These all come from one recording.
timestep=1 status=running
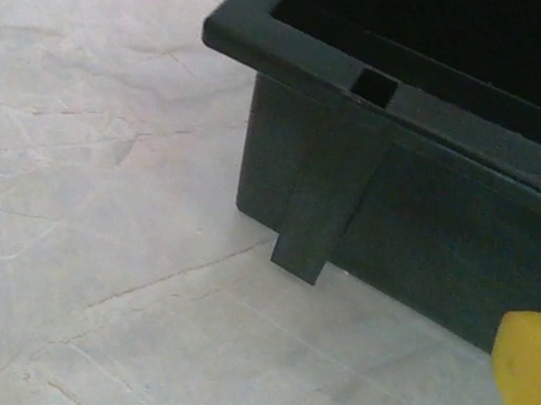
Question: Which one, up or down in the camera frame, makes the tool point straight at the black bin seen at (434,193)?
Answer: up

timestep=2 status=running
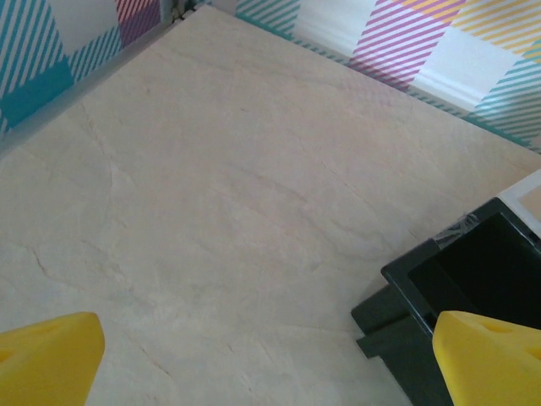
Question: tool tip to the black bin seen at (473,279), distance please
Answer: ~23.4 centimeters

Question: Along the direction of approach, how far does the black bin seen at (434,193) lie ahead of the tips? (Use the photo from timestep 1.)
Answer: ~2.6 centimeters

